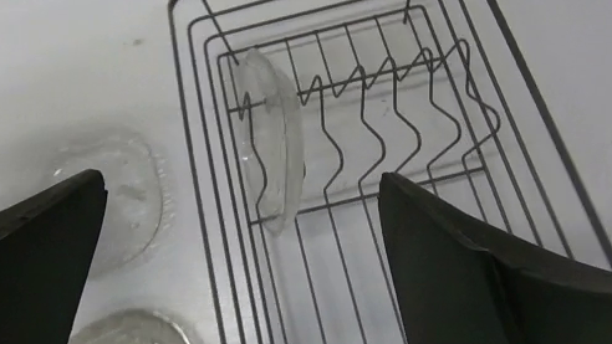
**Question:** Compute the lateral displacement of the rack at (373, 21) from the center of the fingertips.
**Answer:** My estimate is 12.1 centimeters right.

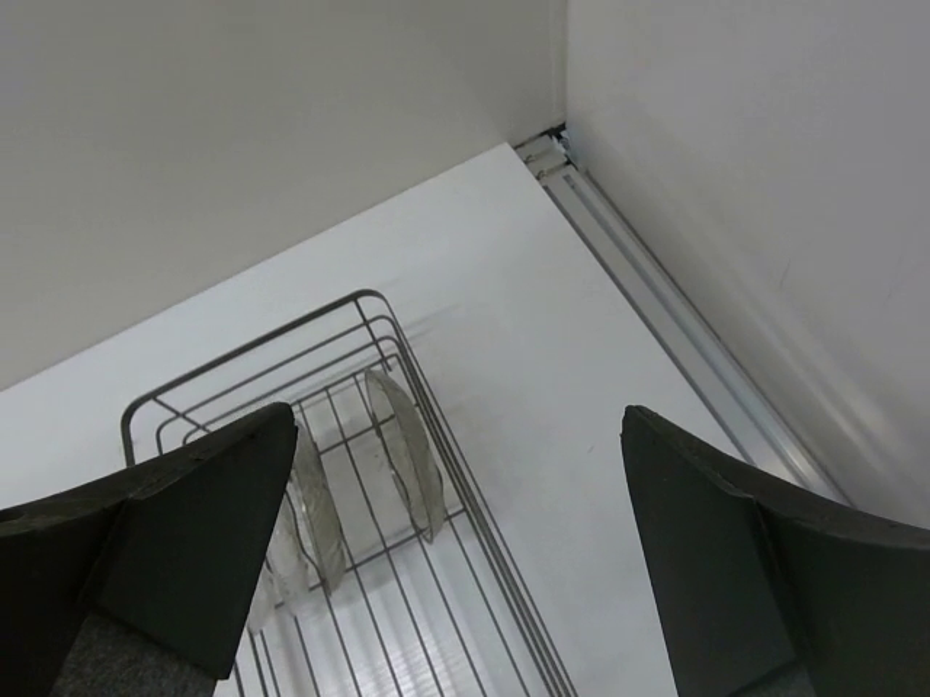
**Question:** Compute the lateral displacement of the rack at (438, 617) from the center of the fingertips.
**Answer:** My estimate is 2.8 centimeters left.

